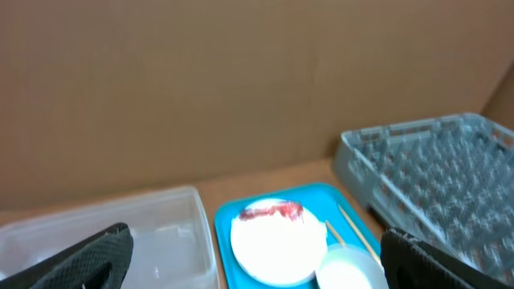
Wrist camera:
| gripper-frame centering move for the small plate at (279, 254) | right 4.2 cm, then down 34.0 cm |
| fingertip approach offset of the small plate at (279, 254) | 29.1 cm |
